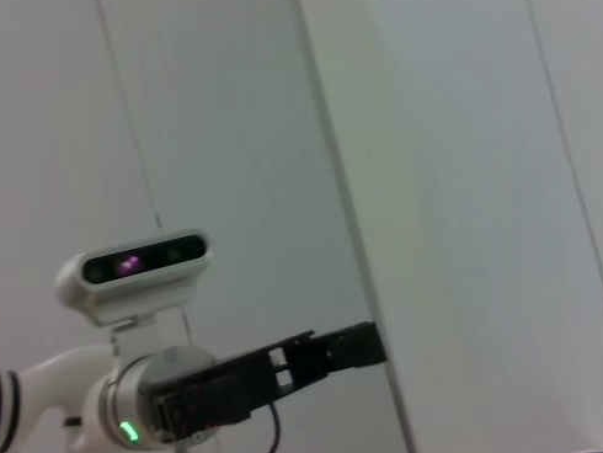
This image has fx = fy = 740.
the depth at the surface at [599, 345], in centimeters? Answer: 70.3 cm.
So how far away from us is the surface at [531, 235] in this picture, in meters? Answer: 0.760 m.
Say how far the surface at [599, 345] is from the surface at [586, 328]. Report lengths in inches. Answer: 0.8 in.
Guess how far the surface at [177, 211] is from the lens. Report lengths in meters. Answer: 1.435 m.
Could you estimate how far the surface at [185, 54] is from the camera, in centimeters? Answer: 142.2 cm.
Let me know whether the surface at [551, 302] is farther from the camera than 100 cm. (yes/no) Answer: No.
